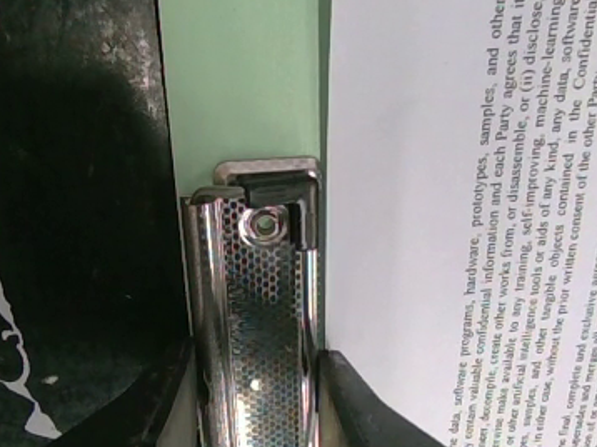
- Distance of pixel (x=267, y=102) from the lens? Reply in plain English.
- Maybe 134 millimetres.
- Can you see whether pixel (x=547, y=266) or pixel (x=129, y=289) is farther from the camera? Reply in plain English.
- Pixel (x=547, y=266) sits farther back.
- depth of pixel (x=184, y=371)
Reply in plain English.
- 123 millimetres.
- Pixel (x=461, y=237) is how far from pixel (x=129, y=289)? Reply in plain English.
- Somewhere around 77 millimetres.
